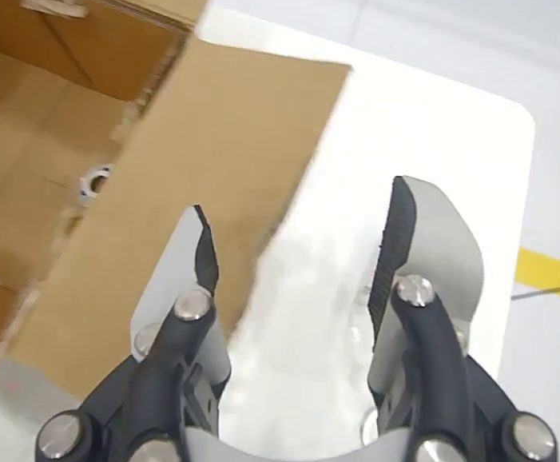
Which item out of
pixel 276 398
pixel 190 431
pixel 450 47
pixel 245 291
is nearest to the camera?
pixel 190 431

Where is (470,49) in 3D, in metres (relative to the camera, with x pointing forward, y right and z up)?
(1.153, 0.620, 0.580)

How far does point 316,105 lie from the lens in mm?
215

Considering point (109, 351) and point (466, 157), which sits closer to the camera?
point (109, 351)

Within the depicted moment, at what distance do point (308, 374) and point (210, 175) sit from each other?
22.6 centimetres

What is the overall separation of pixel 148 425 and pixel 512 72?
141.6 centimetres

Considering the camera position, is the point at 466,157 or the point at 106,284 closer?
the point at 106,284

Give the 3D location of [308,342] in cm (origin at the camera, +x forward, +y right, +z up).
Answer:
(37.4, 2.6, -10.4)

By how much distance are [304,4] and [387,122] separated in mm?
990

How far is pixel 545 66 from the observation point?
3.727ft

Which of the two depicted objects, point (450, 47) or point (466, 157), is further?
point (450, 47)

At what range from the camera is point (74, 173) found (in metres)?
0.404

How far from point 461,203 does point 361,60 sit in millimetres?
199

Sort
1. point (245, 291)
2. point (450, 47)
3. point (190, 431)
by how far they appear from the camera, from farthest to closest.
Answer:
point (450, 47) → point (245, 291) → point (190, 431)

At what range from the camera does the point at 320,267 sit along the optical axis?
15.18 inches

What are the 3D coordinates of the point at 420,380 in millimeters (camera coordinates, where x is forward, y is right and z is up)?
(68, 24, -26)

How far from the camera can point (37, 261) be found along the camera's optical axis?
386 mm

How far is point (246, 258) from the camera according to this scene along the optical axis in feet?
0.673

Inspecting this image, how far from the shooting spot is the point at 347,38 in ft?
3.801

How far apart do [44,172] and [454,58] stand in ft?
3.898

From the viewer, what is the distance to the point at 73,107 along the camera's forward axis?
16.49 inches

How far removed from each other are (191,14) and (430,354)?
0.270 m

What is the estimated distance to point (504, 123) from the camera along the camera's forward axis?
0.415 metres
